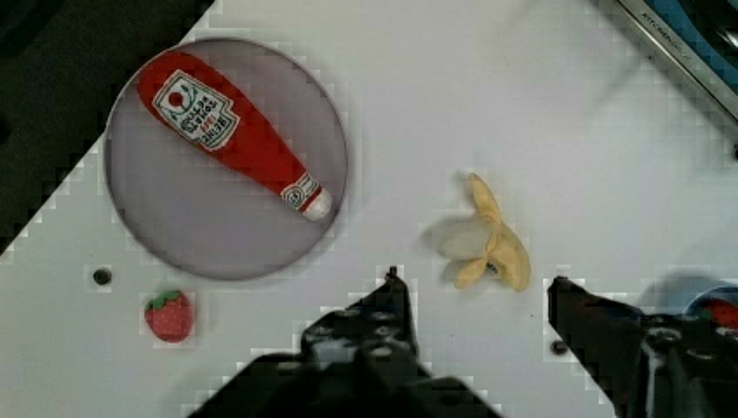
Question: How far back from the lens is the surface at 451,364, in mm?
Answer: about 569 mm

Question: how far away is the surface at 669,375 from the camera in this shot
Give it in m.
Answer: about 0.115 m

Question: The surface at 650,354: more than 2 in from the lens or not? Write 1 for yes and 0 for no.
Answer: 1

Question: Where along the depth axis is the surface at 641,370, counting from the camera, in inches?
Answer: about 4.9 in

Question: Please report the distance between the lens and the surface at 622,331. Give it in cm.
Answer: about 13.4 cm

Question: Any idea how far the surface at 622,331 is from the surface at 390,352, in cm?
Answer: about 6.3 cm

